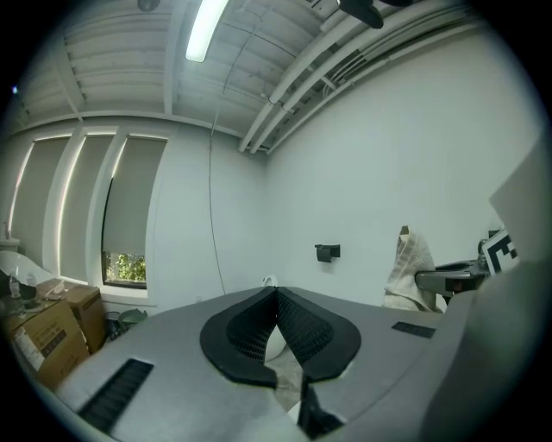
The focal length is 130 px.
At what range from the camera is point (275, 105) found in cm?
145.3

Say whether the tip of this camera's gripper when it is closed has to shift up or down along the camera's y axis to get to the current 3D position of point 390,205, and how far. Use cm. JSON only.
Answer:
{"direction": "up", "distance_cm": 14.3}

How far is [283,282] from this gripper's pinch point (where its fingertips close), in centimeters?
158.7

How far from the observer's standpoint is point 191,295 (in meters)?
1.341

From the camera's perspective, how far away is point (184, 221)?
1442 mm

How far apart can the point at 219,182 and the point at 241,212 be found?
539mm

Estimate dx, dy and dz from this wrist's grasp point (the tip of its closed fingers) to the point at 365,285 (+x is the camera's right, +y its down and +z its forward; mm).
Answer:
(628, 411, 645)

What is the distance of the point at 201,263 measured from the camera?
148.3 centimetres

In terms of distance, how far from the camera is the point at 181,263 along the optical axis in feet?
4.440

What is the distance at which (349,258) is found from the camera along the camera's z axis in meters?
0.890

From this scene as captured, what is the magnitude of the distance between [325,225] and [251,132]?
1528 millimetres

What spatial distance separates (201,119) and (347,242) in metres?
2.337

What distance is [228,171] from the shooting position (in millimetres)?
1844

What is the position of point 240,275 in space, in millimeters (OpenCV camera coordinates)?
(-488, 783, 1701)

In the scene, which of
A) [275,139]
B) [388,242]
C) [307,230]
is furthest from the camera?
[275,139]

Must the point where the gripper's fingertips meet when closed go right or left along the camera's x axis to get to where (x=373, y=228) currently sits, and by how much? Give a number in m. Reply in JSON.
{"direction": "right", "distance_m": 0.664}

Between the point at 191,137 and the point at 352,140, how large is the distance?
210.8cm

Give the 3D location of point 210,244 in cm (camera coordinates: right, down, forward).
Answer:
(-83.9, 32.6, 158.3)

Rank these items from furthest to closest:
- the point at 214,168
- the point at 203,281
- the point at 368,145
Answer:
1. the point at 214,168
2. the point at 203,281
3. the point at 368,145

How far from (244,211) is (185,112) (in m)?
1.722

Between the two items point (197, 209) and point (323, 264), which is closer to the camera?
point (323, 264)

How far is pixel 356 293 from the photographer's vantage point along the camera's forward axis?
2.607 ft

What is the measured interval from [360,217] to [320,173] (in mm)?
597

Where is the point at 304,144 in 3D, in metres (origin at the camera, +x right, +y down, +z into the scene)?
(0.347, -0.905, 1.419)

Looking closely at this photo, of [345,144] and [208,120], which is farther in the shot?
[208,120]

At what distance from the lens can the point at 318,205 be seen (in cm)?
119.4
